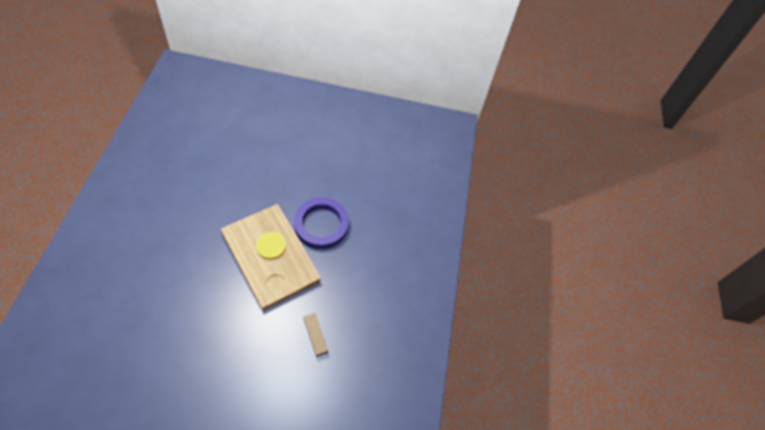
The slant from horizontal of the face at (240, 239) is 0 degrees.
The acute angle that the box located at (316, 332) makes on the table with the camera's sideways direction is 68 degrees.
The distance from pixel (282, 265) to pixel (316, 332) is 14 cm.
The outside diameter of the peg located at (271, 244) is 5 cm.
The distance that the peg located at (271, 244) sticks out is 1 cm.
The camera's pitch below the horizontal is 59 degrees.
